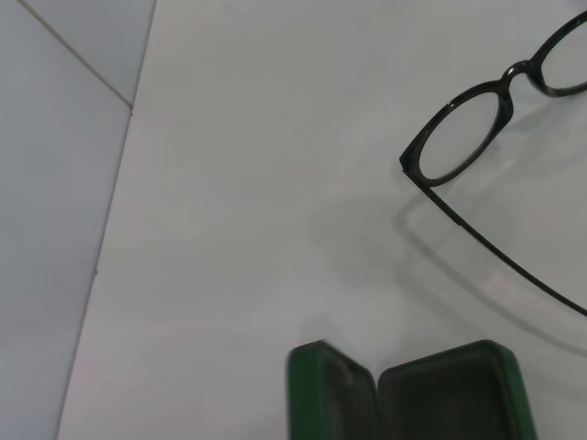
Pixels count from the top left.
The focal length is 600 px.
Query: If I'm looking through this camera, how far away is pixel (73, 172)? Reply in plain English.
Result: Roughly 15.5 inches.
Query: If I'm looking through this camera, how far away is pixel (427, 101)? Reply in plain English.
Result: Roughly 14.2 inches.
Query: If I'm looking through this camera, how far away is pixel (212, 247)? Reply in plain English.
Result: Roughly 14.7 inches.
